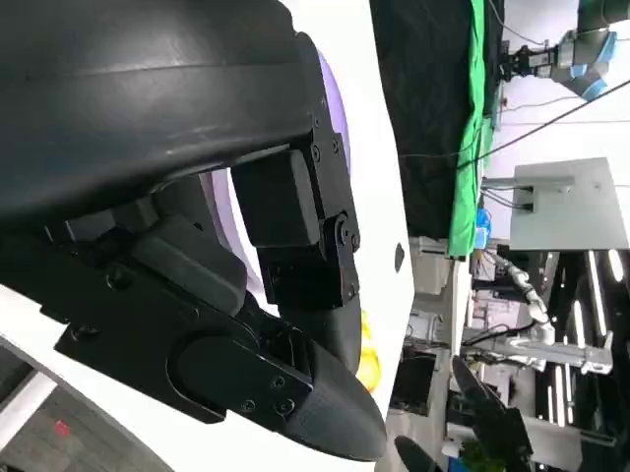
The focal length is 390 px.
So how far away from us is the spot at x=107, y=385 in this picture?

About 19cm.

